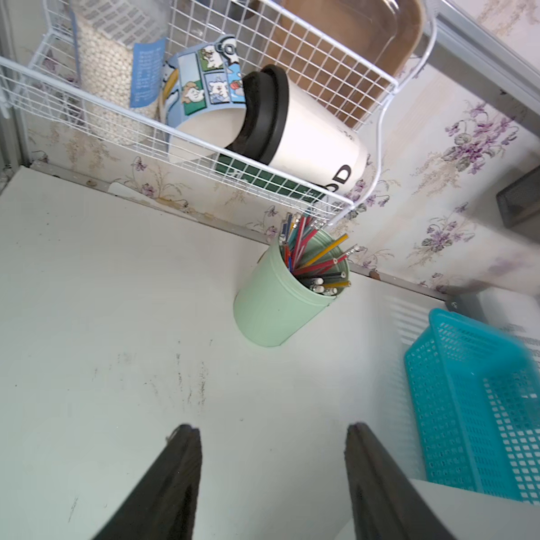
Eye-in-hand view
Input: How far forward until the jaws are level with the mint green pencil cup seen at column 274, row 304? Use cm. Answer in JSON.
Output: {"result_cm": 25}
